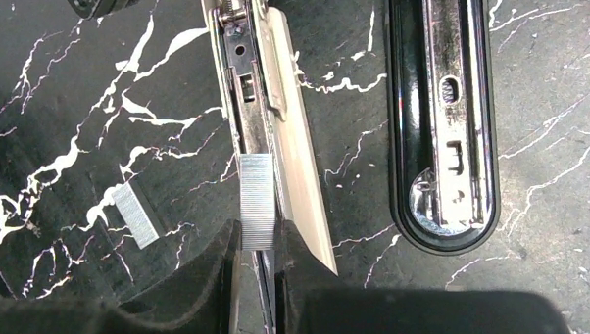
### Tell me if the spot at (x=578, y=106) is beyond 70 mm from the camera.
Yes.

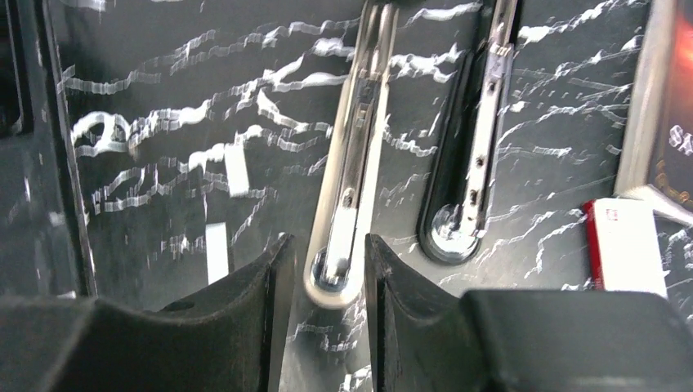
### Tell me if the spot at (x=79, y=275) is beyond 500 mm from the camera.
No.

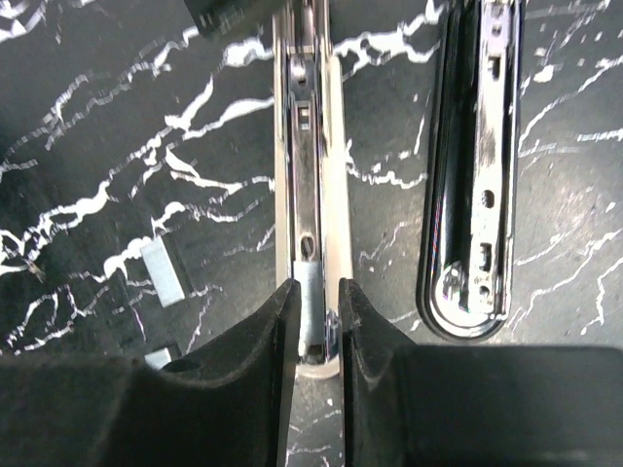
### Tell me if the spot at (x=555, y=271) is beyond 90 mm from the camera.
Yes.

